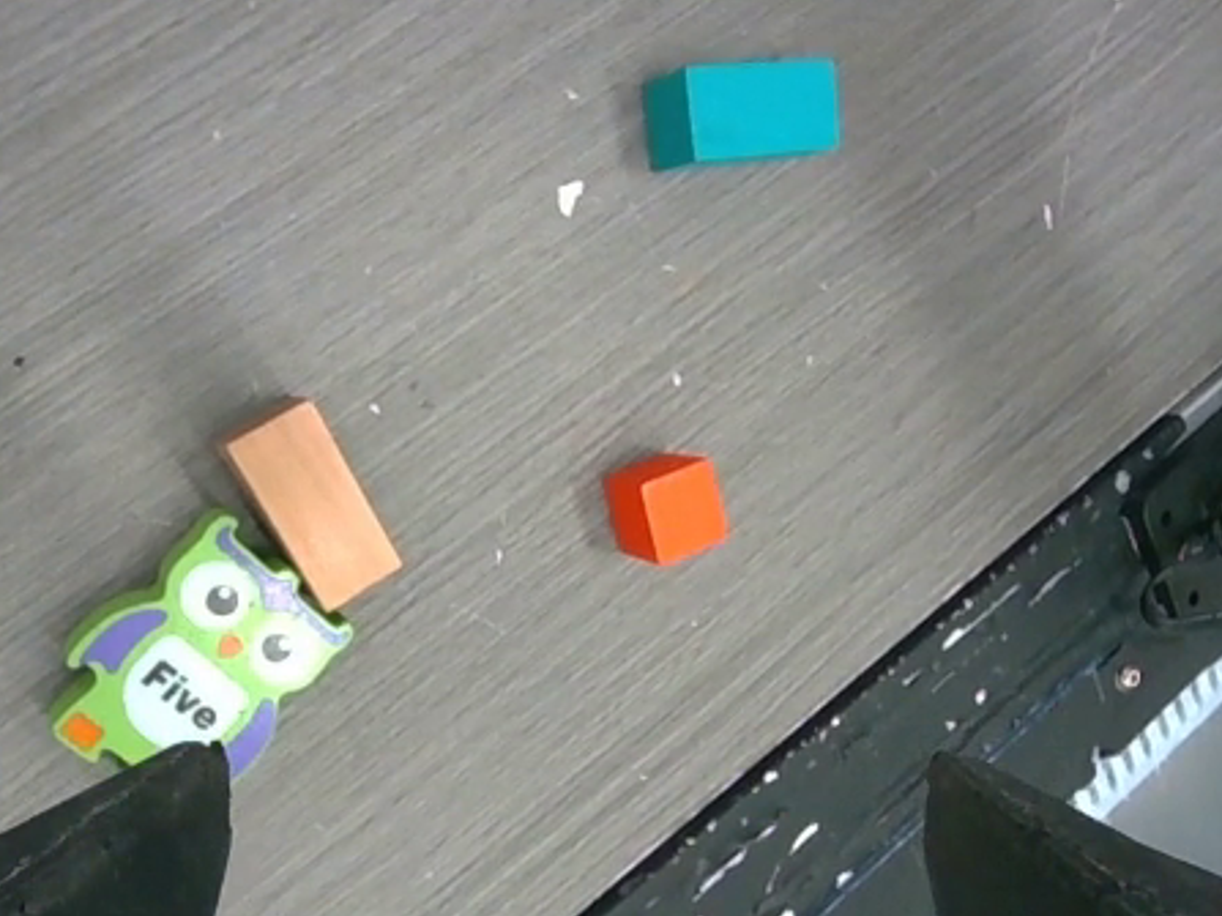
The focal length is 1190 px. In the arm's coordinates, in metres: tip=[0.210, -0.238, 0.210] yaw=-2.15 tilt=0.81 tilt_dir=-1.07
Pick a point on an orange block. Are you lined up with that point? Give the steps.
Orange block: at (668, 520)
Where the gripper would land if lowered vertically: (280, 583)
Error right in the picture ≈ 0.111 m
Error up in the picture ≈ 0.012 m
Picture right, in the arm's axes = (cos(yaw), sin(yaw)) = (cos(-2.15), sin(-2.15)) = (-0.547, -0.837)
Picture up, in the arm's axes = (-sin(yaw), cos(yaw)) = (0.837, -0.547)
Move = error right × picture right + error up × picture up = 0.111 × (-0.547, -0.837) + 0.012 × (0.837, -0.547) = (-0.051, -0.099) m
Target = tip + move = (0.210, -0.238) + (-0.051, -0.099) = (0.159, -0.337) m
Distance to move = √((-0.051)² + (-0.099)²) = 0.111 m
Lined up (within 0.02 m)? 0.111 ≥ 0.02, so no
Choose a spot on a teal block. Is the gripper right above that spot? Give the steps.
Teal block: at (734, 110)
Where the gripper would land if lowered vertically: (280, 583)
Error right in the picture ≈ 0.127 m
Error up in the picture ≈ 0.125 m
Picture right, in the arm's axes = (cos(yaw), sin(yaw)) = (cos(-2.15), sin(-2.15)) = (-0.547, -0.837)
Picture up, in the arm's axes = (-sin(yaw), cos(yaw)) = (0.837, -0.547)
Move = error right × picture right + error up × picture up = 0.127 × (-0.547, -0.837) + 0.125 × (0.837, -0.547) = (0.035, -0.175) m
Target = tip + move = (0.210, -0.238) + (0.035, -0.175) = (0.245, -0.413) m
Distance to move = √(0.035² + (-0.175)²) = 0.178 m
Lined up (within 0.02 m)? 0.178 ≥ 0.02, so no
